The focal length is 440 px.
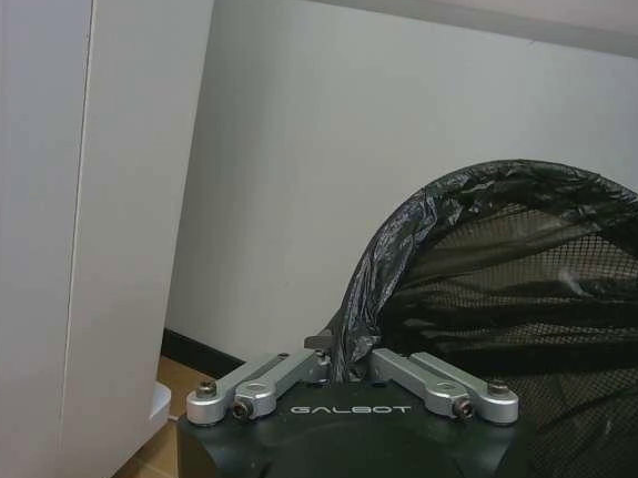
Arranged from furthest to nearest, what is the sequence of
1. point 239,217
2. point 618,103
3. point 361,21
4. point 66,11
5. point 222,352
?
point 222,352 > point 239,217 > point 361,21 > point 618,103 > point 66,11

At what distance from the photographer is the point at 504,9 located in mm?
571

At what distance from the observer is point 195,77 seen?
0.459 metres

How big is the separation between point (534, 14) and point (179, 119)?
1.528ft

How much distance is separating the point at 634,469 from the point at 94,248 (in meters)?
0.425

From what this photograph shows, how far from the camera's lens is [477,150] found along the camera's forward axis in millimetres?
616

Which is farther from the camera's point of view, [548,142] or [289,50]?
[289,50]

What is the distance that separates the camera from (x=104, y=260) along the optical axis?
0.405 meters

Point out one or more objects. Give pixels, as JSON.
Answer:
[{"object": "black plastic liner", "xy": [402, 237]}]

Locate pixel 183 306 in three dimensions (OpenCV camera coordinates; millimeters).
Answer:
(-261, 131, 838)

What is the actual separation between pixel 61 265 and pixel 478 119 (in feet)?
1.759

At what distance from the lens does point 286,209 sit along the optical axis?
727 millimetres

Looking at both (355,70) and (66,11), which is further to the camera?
(355,70)

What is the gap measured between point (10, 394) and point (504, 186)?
0.394 metres

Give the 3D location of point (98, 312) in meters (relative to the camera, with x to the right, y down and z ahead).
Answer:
(-0.214, 0.071, 0.419)

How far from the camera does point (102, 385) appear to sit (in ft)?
1.512

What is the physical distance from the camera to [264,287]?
772mm

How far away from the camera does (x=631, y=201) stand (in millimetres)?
229
